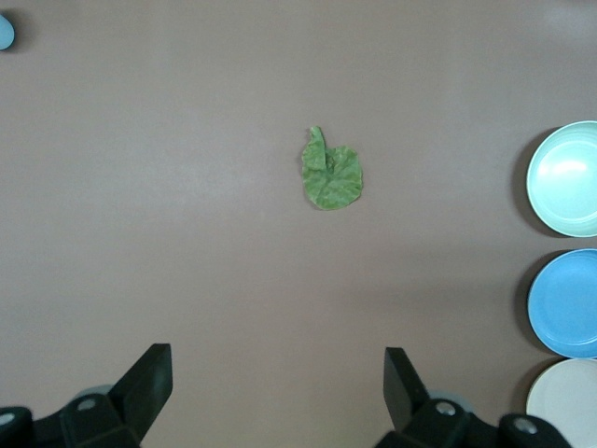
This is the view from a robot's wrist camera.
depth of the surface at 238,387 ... 682 millimetres
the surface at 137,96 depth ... 649 millimetres
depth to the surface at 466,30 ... 628 millimetres
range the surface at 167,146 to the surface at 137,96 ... 104 millimetres
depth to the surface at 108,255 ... 670 millimetres
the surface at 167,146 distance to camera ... 654 millimetres
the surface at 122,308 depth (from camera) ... 676 millimetres
